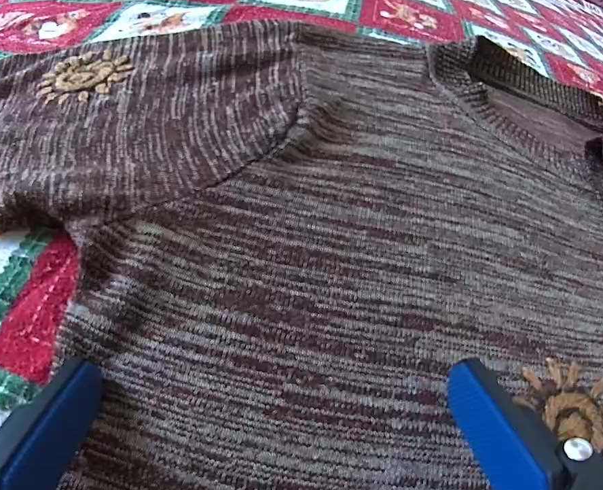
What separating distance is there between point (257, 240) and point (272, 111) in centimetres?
7.3

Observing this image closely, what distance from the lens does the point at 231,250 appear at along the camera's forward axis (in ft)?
0.448

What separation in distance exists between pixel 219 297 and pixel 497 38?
362mm

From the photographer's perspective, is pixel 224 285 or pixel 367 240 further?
pixel 367 240

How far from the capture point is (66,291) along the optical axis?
121 millimetres

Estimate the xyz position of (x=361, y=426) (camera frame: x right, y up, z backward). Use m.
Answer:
(0.017, -0.049, -0.105)

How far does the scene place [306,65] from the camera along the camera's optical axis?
0.215m

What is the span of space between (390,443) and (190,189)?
10.9 cm

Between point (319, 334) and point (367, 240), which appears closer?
point (319, 334)

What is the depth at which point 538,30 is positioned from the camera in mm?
419

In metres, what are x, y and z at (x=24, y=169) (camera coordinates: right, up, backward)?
(-0.119, 0.033, -0.149)

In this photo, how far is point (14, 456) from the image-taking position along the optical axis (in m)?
0.058

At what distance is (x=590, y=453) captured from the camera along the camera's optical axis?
0.201 feet

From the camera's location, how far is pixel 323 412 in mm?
106

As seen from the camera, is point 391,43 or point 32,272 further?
point 391,43

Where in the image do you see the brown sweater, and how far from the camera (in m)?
(352,254), 0.143 m

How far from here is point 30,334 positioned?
0.108 m

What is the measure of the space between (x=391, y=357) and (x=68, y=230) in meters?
0.114
